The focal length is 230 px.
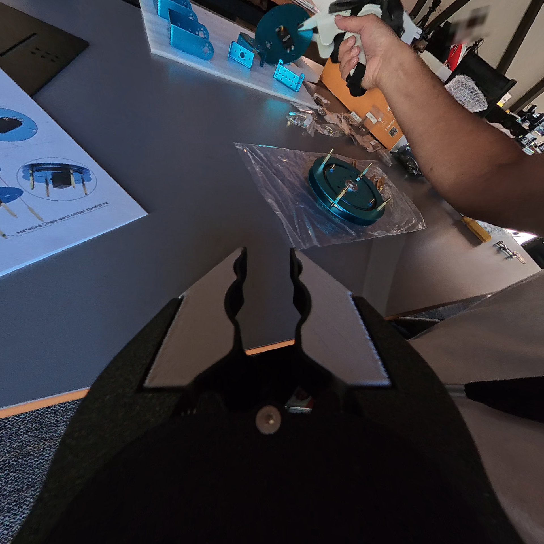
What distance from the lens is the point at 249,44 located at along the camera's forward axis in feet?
1.417

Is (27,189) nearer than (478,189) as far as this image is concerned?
Yes

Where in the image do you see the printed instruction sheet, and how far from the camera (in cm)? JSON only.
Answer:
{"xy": [59, 176], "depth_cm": 17.9}

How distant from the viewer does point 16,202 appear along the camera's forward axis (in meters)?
0.157

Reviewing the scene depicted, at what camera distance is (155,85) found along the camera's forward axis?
0.961ft

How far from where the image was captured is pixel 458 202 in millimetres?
403

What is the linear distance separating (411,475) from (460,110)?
52.2cm

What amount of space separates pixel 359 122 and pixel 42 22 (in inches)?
21.52

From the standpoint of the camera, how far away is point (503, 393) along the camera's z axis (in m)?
0.156

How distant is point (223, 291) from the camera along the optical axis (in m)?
0.097

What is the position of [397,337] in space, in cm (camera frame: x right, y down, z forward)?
(4.2, 2.2, 7.7)

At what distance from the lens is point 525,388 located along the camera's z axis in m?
0.150

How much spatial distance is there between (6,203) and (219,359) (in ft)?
0.650

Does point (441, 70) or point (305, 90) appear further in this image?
point (441, 70)

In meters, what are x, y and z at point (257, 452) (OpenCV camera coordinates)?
(-0.003, 0.037, 0.047)

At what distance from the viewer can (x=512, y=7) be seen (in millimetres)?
4112

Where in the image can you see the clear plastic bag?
(282, 188)

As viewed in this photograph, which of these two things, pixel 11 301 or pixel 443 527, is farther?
pixel 11 301

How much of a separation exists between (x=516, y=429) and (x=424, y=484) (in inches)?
6.90
